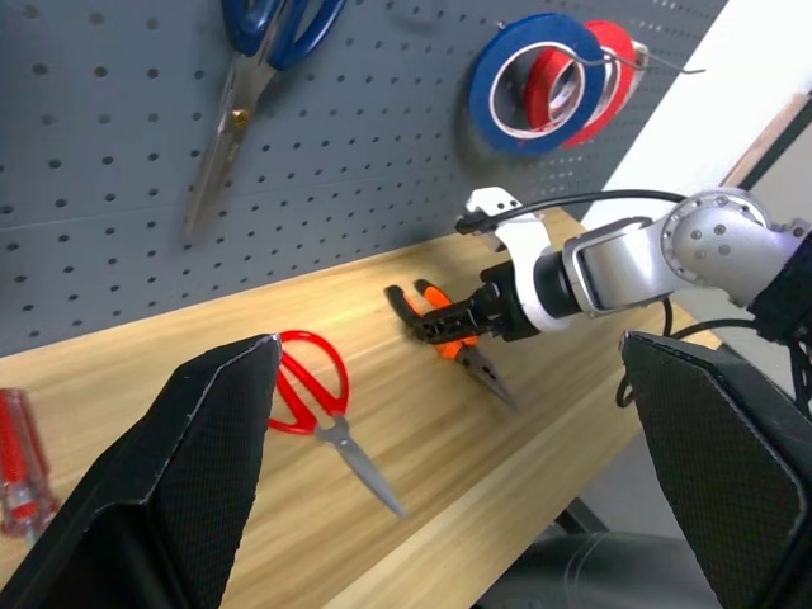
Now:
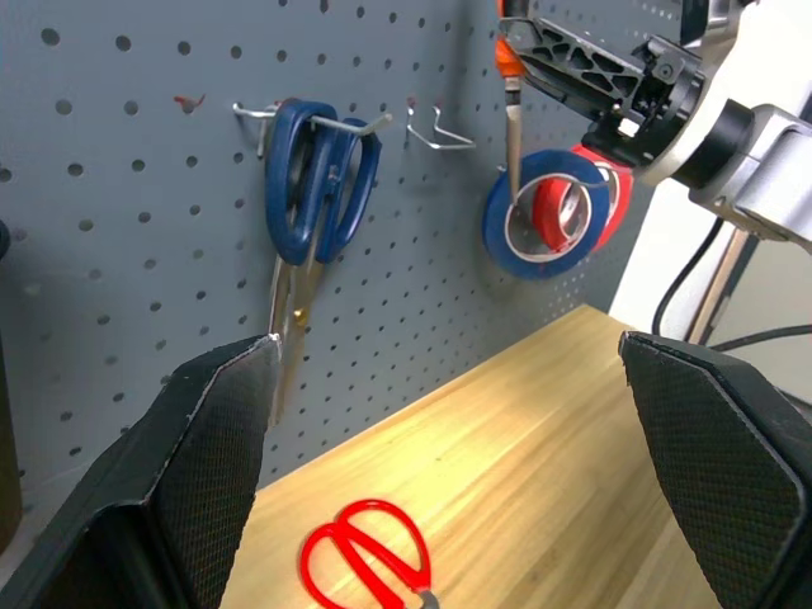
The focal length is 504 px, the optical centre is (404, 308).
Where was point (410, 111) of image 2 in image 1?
out of view
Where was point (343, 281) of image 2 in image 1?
[307, 103]
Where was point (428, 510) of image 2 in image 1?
[357, 351]
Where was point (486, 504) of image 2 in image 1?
[414, 357]
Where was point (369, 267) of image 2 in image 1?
[340, 97]
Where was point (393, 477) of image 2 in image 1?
[331, 318]
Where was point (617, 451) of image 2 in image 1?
[548, 338]
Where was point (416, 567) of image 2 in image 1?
[336, 395]
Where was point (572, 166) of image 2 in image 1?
[574, 38]
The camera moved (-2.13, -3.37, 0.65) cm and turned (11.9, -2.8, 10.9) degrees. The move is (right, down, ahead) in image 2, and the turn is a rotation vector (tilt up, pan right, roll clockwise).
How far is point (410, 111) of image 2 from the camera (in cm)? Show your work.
Match in image 1: out of view, so can't triangulate
Estimated depth ≈ 33.4 cm
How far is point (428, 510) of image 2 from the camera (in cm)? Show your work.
Match in image 1: (357, 351)
Lens distortion: small
Corrected for the turn = (357, 351) rotated by (-11.9, 2.8, -10.9) degrees = (400, 465)
Shift in y = 465 − 510 = -45 px
Pixels from centre = 465 − 308 = 157 px
Depth = (focal length × move down − pixels from centre × move ahead) / shift = (504 × (-3.37) − 157 × 0.65) / (-45) = (-1698.48 − 102.05) / (-45) = -1800.53 / (-45) = 40.0 cm
